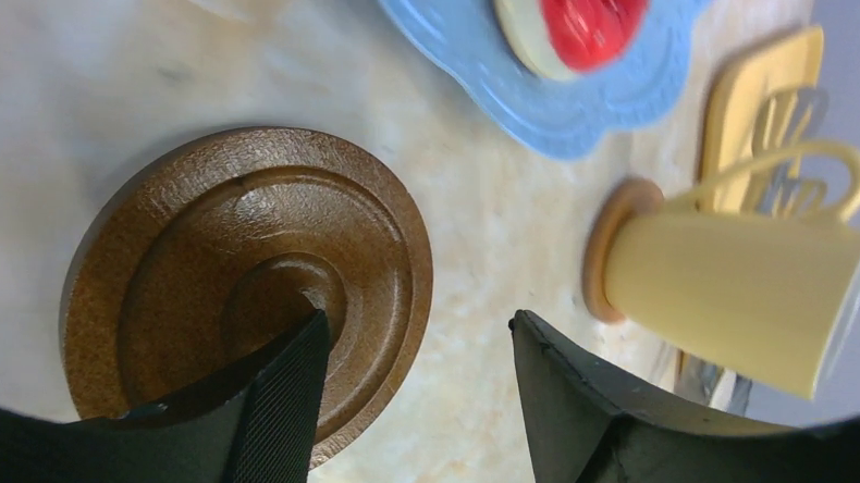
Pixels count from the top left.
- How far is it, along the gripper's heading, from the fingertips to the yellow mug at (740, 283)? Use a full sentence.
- Projected onto the approach axis, the distance from the fingertips to the yellow mug at (740, 283) comes to 46 millimetres.
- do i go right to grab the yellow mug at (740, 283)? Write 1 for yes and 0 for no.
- 1
